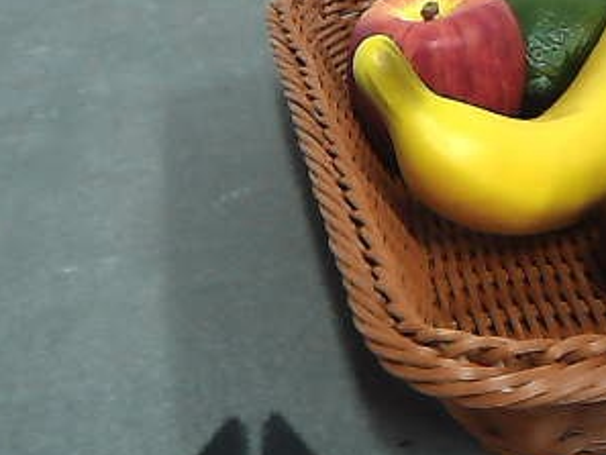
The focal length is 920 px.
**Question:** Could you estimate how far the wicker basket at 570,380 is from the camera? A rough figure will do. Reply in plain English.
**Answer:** It's roughly 21 cm from the lens.

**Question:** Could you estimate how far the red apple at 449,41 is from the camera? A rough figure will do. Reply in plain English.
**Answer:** It's roughly 34 cm from the lens.

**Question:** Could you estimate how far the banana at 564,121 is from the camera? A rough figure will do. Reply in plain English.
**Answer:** It's roughly 32 cm from the lens.

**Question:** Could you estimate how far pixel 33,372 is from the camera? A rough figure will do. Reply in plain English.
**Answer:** It's roughly 32 cm from the lens.

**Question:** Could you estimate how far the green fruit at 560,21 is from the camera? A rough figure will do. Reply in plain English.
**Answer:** It's roughly 39 cm from the lens.

